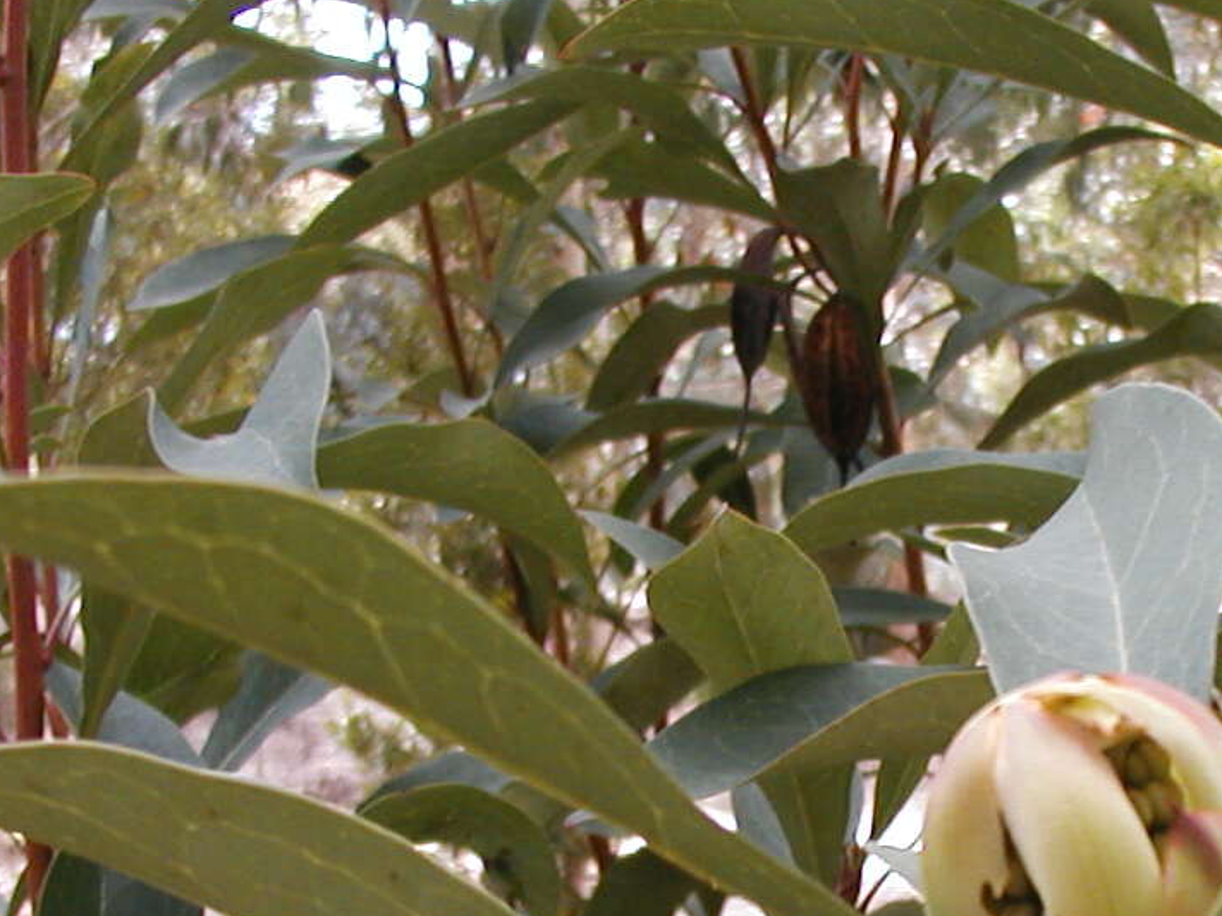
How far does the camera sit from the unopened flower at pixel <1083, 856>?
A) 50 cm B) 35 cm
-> B)
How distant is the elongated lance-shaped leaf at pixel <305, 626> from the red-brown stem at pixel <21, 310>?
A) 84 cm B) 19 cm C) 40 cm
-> C)
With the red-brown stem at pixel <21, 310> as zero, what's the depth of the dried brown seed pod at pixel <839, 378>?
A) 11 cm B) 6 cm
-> A)
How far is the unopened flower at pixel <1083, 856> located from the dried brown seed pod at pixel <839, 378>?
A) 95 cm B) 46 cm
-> B)
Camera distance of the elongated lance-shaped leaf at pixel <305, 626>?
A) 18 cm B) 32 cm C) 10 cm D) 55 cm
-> B)
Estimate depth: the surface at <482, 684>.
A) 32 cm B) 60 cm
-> A)
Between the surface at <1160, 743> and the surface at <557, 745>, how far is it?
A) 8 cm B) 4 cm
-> A)
